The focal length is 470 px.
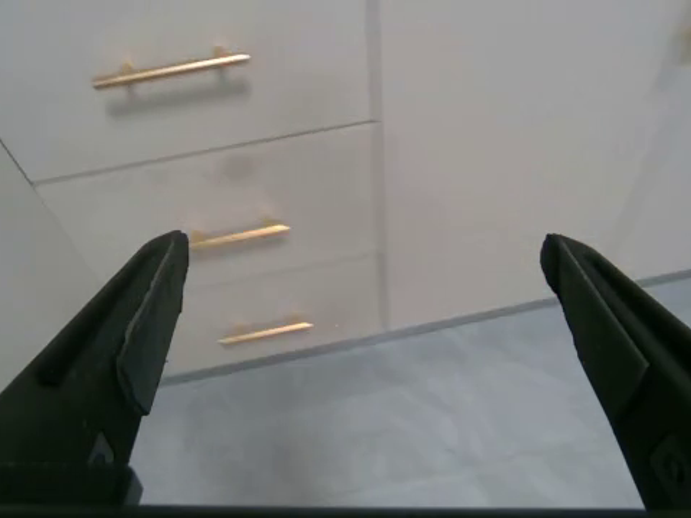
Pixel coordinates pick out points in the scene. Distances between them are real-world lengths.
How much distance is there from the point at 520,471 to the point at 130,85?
0.840 metres

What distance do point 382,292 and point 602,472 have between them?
49.2cm

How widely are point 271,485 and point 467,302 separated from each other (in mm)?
497

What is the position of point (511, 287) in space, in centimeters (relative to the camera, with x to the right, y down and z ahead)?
(32.3, 5.5, 92.4)

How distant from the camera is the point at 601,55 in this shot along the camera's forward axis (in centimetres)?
58.3

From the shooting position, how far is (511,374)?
0.908m

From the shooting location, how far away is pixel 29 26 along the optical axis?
16.59 inches

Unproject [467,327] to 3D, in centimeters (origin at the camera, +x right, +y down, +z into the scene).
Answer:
(24.4, 13.8, 95.3)

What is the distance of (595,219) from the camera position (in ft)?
2.665

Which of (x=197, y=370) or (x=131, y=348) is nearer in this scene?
(x=131, y=348)

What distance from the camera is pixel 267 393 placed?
35.57 inches

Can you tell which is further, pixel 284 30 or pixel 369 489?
pixel 369 489

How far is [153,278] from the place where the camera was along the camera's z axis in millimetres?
103

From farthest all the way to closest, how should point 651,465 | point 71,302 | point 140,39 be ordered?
point 71,302 → point 140,39 → point 651,465

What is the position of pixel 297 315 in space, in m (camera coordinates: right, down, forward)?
(-0.085, 0.100, 0.826)

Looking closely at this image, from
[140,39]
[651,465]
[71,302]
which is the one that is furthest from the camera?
[71,302]

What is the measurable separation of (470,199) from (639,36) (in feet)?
0.925

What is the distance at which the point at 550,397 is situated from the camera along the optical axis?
88.6 centimetres

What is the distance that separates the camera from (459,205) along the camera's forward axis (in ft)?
2.355

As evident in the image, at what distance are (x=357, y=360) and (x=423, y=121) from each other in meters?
0.503

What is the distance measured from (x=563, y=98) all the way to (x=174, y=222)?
536 mm

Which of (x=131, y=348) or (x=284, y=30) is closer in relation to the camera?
(x=131, y=348)

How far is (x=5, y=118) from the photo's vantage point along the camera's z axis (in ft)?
1.551
